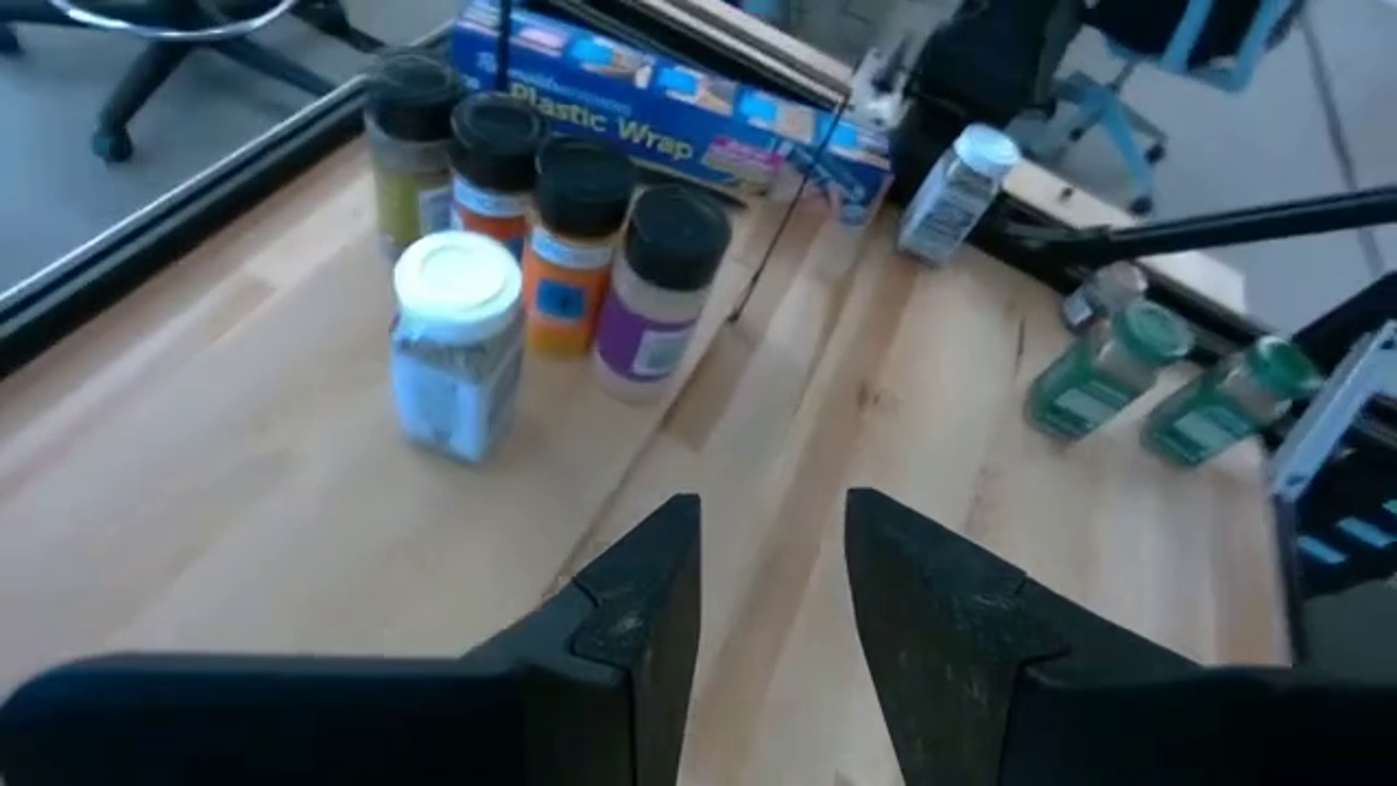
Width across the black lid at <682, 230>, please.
41 millimeters
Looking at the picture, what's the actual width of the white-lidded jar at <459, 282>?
47 millimeters
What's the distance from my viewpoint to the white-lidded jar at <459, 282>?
258 millimeters
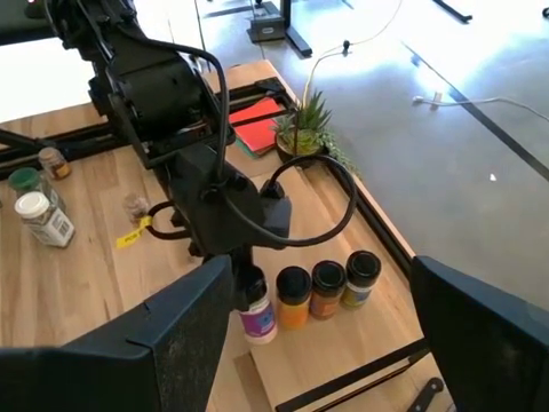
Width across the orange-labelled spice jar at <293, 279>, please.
37 millimeters
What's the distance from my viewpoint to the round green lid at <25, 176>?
611 millimeters
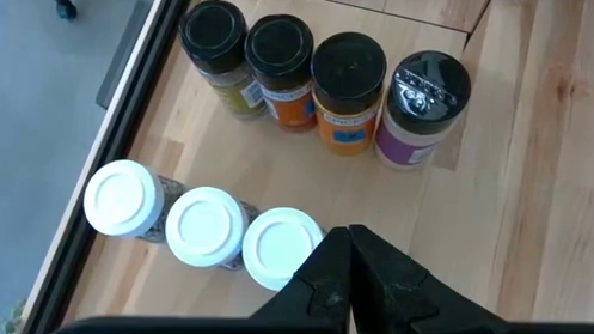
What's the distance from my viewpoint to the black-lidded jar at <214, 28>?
247 millimeters
